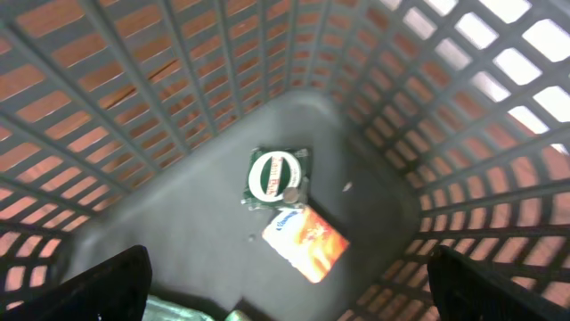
what sideways move puts the gripper in line with the packet at [299, 234]? Close to 13mm right.
From this vantage point, how far off is the packet at [299, 234]? Maybe 288mm.
